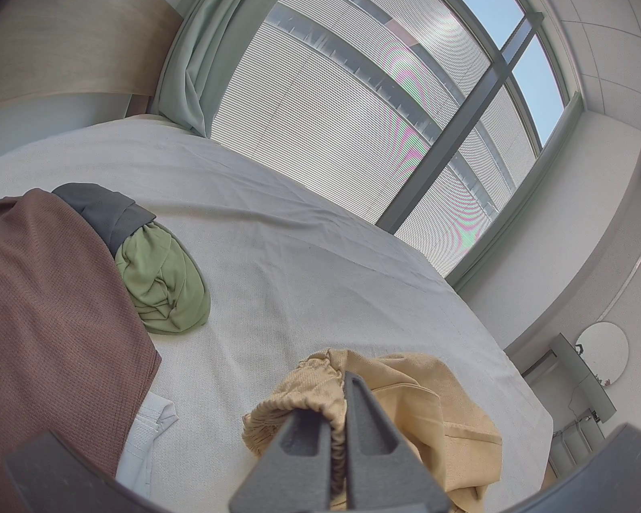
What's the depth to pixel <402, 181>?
Around 138.0 centimeters.
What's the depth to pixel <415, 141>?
Around 122.0 centimeters.
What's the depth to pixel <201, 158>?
Around 61.0 centimeters.
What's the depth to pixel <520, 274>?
Around 137.6 centimeters.
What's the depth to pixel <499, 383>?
Around 44.9 centimeters.
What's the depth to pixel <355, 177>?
Around 128.2 centimeters.
